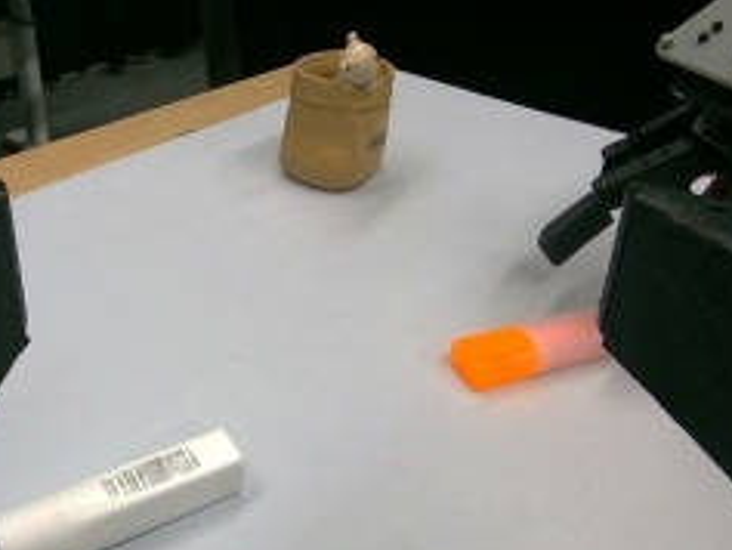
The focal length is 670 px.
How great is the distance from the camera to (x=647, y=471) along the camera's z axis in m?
0.305

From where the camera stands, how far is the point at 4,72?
170.6 centimetres

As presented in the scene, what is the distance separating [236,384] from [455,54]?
1.139m

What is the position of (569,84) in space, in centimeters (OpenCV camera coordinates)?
(34.2, -32.6, 119.5)

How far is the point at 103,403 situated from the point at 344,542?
0.121 m

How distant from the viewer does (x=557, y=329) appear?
0.353m

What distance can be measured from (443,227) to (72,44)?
2.335 meters

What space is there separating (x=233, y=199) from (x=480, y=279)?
0.172 metres

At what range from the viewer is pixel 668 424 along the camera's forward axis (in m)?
0.330

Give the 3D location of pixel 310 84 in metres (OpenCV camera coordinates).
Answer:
(-0.038, -0.127, 0.443)

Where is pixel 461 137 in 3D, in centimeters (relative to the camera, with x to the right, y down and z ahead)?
(7.9, -11.8, 58.7)

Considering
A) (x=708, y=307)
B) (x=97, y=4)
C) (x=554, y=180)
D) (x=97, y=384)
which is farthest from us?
(x=97, y=4)

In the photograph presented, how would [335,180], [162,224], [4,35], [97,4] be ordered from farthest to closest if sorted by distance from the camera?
[97,4]
[4,35]
[335,180]
[162,224]

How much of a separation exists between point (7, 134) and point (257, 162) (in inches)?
69.18

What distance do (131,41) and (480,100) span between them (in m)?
2.272

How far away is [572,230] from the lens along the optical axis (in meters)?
0.381

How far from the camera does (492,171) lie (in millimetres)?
537

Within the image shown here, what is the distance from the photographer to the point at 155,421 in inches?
11.20

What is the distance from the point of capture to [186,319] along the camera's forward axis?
34.3 centimetres

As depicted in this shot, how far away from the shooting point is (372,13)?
4.614ft

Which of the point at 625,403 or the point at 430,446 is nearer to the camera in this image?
the point at 430,446

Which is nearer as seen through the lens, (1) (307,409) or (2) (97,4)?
(1) (307,409)
